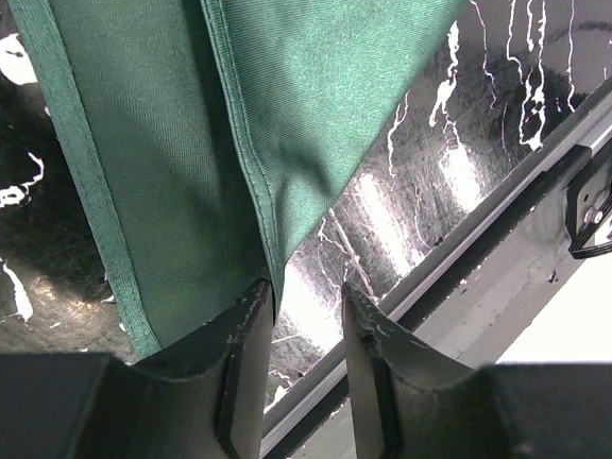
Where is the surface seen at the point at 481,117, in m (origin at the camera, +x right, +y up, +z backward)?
(0.089, 0.057, -0.208)

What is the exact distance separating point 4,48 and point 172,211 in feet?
0.191

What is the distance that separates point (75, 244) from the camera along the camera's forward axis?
12.5 cm

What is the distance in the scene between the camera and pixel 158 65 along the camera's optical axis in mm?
115

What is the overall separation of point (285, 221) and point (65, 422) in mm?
126

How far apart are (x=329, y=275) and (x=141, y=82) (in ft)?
0.371

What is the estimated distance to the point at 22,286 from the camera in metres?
0.121

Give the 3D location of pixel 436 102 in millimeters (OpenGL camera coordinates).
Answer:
(59, 57, -186)

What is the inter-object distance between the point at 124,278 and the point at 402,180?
0.125 m

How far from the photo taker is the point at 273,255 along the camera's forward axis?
0.498 feet

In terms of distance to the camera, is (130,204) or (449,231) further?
(449,231)

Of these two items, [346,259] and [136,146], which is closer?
[136,146]

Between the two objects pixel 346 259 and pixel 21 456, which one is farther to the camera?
pixel 346 259

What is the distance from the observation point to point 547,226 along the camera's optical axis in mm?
293

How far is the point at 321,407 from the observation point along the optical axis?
0.761 feet

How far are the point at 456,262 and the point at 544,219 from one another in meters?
0.081

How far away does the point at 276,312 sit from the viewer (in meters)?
0.165

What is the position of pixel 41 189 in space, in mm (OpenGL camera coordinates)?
(-73, 11, -115)

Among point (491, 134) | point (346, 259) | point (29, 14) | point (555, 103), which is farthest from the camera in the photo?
point (555, 103)

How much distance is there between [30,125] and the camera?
0.354 feet

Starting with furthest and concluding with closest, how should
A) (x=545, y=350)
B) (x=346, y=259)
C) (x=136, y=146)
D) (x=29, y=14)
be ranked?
(x=545, y=350), (x=346, y=259), (x=136, y=146), (x=29, y=14)

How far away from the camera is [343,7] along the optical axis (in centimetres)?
13.8

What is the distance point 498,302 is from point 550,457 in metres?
0.289
